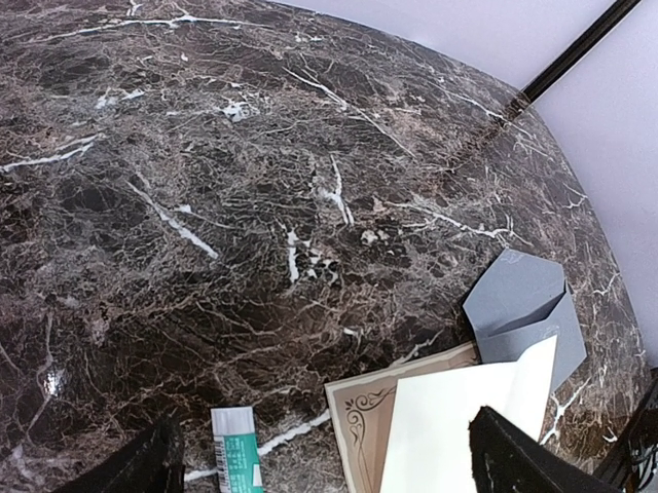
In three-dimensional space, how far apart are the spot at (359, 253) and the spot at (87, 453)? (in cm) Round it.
23
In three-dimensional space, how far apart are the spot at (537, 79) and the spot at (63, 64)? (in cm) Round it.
95
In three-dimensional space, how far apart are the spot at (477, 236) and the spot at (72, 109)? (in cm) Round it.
40
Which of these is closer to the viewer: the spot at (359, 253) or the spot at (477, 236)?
spot at (359, 253)
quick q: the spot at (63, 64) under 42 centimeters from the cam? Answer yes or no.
Yes.
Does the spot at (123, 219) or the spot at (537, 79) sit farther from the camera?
spot at (537, 79)
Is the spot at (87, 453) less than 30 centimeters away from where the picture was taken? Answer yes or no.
Yes.
